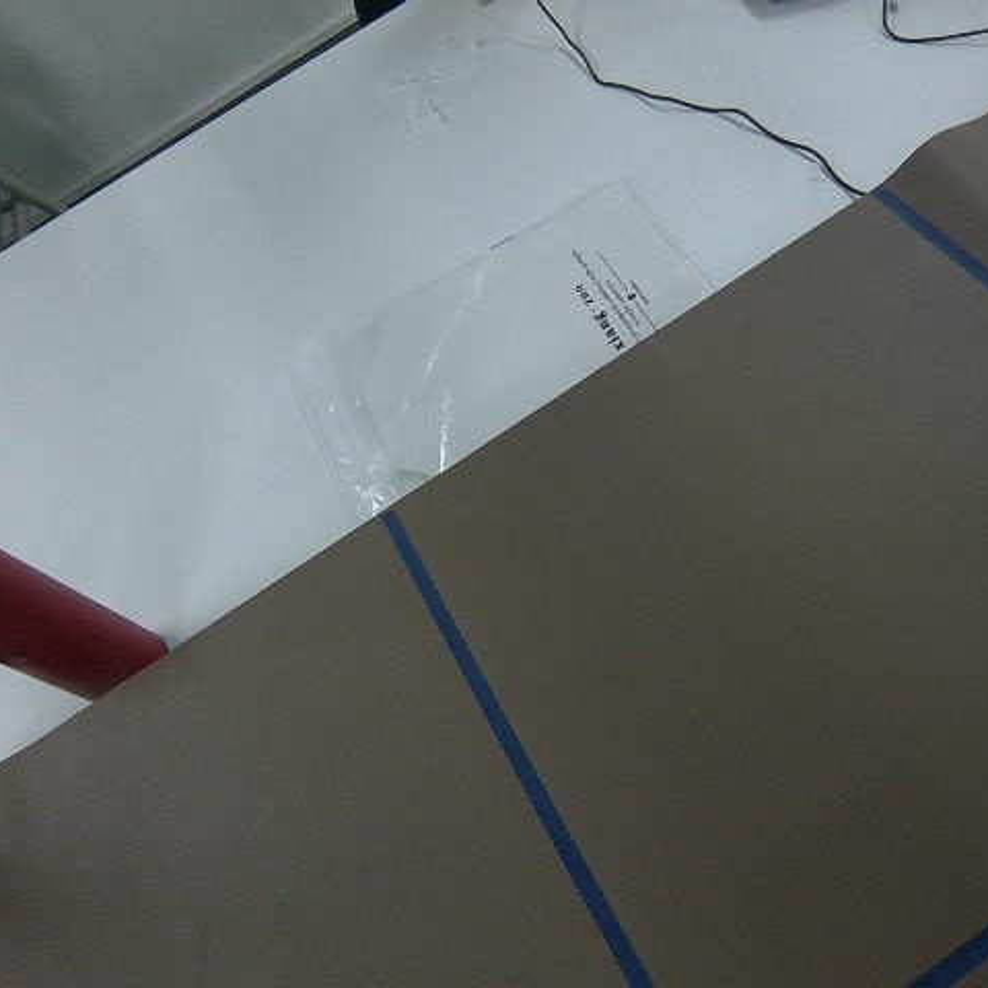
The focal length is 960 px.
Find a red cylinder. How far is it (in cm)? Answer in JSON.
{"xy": [44, 641], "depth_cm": 64.0}
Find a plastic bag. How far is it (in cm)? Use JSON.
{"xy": [499, 332], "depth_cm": 81.7}
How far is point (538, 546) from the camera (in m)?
0.59
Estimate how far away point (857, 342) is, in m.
0.61
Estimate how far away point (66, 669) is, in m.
0.66
